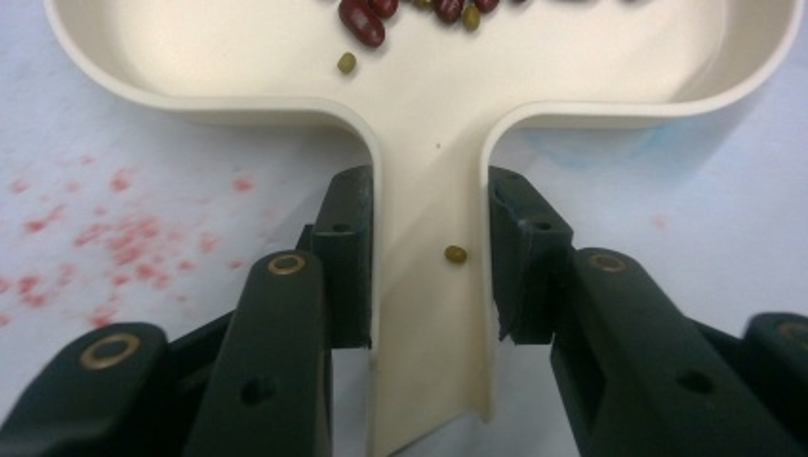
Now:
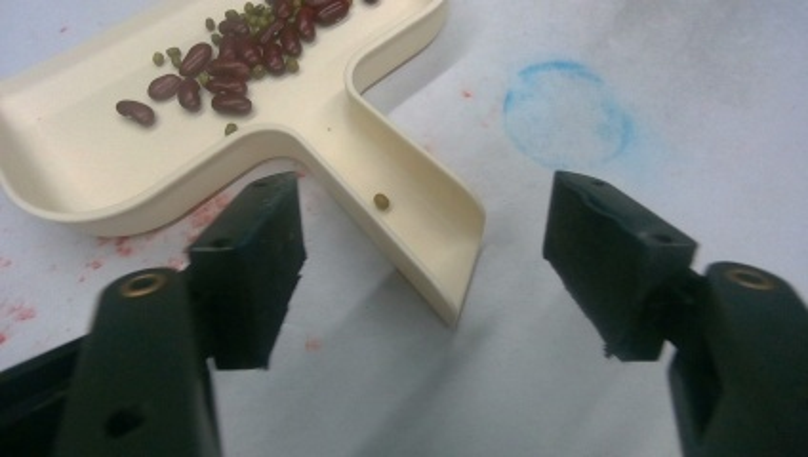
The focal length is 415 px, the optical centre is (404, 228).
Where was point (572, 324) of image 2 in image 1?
hidden
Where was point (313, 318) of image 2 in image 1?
hidden
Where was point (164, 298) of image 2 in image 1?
on the gripper
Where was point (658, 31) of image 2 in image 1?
out of view
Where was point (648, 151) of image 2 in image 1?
[687, 138]
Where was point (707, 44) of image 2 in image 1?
out of view
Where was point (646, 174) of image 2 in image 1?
[680, 171]
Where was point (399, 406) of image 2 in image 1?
out of view
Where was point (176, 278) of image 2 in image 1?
on the gripper
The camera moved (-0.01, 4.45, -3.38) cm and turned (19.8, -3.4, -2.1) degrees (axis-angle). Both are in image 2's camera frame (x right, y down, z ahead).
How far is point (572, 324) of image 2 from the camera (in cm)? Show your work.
Same point in image 1: hidden, so can't triangulate
Depth ≈ 12.2 cm
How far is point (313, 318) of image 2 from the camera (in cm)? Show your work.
Same point in image 1: hidden, so can't triangulate
Depth ≈ 12.5 cm
